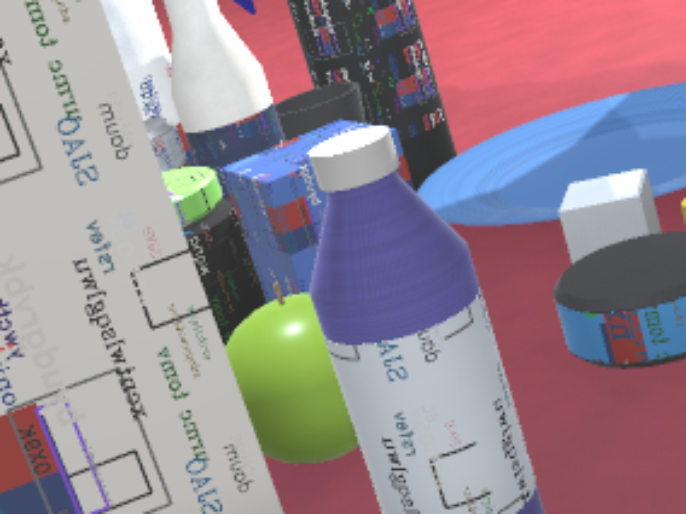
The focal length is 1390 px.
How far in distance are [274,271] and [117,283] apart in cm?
27.8

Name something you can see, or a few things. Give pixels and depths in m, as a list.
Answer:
- cube (607, 211): 0.734 m
- can (650, 300): 0.616 m

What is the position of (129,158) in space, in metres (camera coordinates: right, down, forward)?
(-0.080, -0.037, 0.520)

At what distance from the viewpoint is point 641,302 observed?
2.024 ft

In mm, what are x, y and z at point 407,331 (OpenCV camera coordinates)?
(22, 26, 482)

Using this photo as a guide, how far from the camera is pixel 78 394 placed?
53.6 centimetres

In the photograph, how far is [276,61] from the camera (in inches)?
71.17

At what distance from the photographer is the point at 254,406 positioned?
60.5 centimetres

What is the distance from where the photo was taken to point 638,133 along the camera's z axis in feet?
3.190

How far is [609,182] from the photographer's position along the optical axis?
2.487 feet

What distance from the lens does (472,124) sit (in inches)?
45.80

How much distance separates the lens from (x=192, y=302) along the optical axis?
1.768ft
